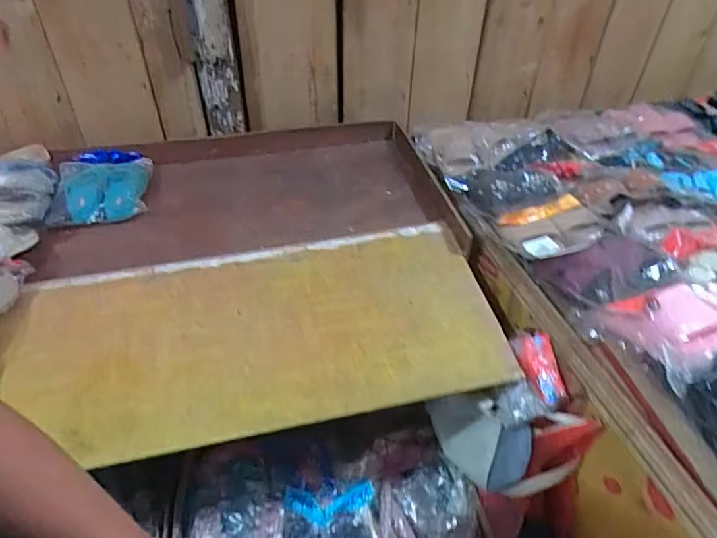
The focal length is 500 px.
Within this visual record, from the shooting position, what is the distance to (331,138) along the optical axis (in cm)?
133.8

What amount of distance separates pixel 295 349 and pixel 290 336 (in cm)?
3.2

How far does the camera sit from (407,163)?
4.118ft

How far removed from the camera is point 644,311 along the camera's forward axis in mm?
735

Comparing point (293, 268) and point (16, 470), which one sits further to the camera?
point (293, 268)

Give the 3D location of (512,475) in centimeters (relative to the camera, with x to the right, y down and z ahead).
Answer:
(27.2, 36.5, 88.9)

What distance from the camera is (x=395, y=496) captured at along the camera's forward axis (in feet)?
3.63

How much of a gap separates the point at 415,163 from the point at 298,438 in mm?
709

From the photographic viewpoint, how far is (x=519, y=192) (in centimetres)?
112.8

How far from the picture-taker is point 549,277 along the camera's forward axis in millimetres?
931

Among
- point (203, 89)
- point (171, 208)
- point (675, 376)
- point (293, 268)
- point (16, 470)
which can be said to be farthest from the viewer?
point (203, 89)

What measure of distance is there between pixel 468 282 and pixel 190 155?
2.559 ft

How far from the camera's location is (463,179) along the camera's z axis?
3.785ft

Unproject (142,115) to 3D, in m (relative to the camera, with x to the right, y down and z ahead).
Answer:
(-0.539, -0.385, 1.267)

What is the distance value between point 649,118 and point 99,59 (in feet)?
4.69

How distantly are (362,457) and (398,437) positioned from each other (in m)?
0.09

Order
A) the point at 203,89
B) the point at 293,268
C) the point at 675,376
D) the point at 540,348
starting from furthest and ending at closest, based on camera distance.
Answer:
the point at 203,89 → the point at 293,268 → the point at 540,348 → the point at 675,376

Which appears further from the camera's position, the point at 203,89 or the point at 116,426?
the point at 203,89

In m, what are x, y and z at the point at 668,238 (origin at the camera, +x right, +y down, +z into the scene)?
(0.585, -0.058, 0.946)

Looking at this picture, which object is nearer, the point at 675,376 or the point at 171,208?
the point at 675,376

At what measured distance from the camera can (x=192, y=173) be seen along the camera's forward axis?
4.250 ft

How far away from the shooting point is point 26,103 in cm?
122.7

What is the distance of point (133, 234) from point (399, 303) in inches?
23.73
